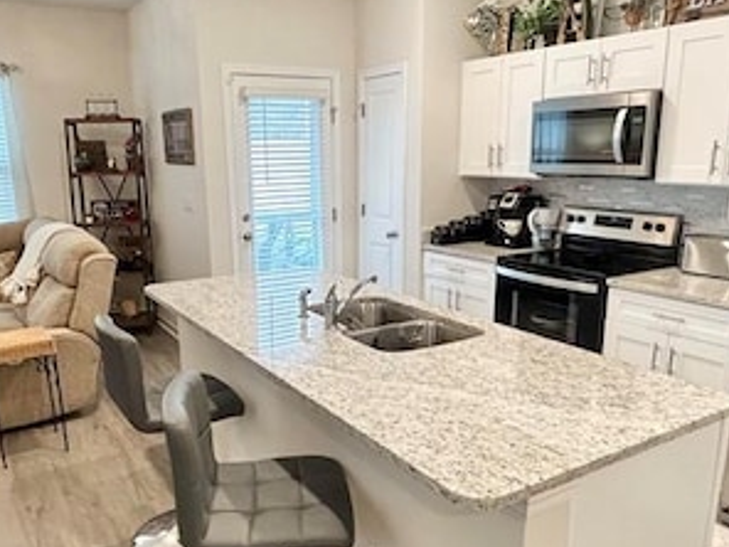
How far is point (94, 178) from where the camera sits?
217 inches

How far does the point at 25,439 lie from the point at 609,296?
10.4 feet

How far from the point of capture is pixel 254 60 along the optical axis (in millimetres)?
4306

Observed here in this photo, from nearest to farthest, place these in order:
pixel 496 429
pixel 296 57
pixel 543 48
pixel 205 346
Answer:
1. pixel 496 429
2. pixel 205 346
3. pixel 543 48
4. pixel 296 57

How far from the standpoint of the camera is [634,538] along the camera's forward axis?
1489mm

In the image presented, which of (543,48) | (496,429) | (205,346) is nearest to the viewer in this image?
(496,429)

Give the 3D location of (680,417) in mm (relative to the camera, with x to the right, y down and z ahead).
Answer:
(708, 330, 1443)

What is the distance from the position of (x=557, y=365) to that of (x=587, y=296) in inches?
56.7

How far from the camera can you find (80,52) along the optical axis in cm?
536

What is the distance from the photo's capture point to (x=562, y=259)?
11.7 feet

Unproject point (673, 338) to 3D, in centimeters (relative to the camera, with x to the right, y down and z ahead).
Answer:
(135, 30, 283)

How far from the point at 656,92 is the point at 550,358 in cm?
190

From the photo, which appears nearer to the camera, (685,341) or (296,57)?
(685,341)

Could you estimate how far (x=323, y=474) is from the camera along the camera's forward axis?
172 centimetres

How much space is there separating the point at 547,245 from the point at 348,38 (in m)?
2.13

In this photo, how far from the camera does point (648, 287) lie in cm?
290

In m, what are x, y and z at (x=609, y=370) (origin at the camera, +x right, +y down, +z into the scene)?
(0.67, 0.27, 1.76)

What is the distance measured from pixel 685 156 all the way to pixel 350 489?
2341mm

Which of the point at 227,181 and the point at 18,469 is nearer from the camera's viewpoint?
the point at 18,469

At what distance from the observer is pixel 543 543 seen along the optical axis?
125 cm

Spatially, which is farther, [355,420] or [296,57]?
[296,57]

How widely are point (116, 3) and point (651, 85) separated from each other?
165 inches

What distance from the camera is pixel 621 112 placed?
3.22m
